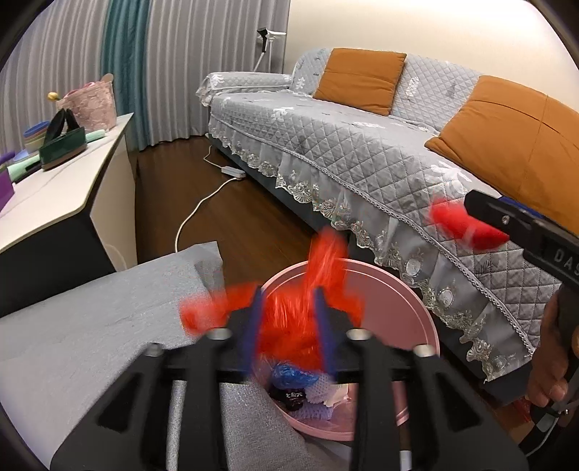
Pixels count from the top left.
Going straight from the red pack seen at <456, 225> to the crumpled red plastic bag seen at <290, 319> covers 13.8 centimetres.
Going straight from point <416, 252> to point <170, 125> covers 205.8 centimetres.
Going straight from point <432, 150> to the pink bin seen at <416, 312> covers 38.8 centimetres.
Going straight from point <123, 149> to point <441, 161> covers 81.4 centimetres.
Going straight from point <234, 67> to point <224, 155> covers 105.4 centimetres.
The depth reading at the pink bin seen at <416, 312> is 27.1 centimetres.
